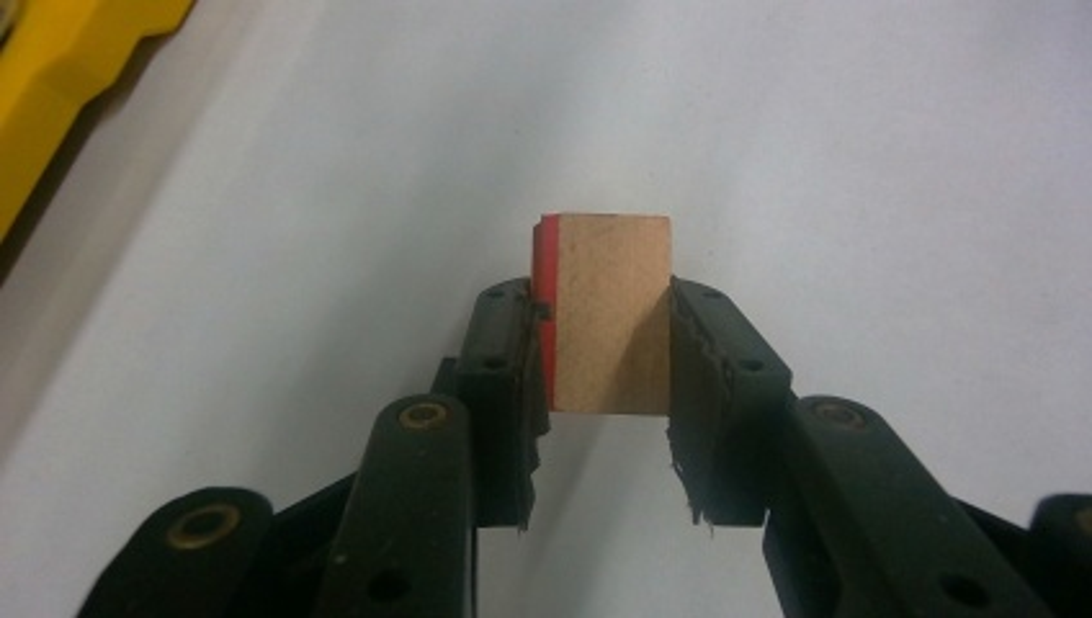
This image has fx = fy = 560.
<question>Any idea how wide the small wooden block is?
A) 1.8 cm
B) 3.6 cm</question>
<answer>A) 1.8 cm</answer>
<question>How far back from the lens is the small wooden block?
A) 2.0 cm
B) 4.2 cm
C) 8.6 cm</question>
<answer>C) 8.6 cm</answer>
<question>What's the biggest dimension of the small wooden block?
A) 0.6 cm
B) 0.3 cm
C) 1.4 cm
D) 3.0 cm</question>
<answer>D) 3.0 cm</answer>
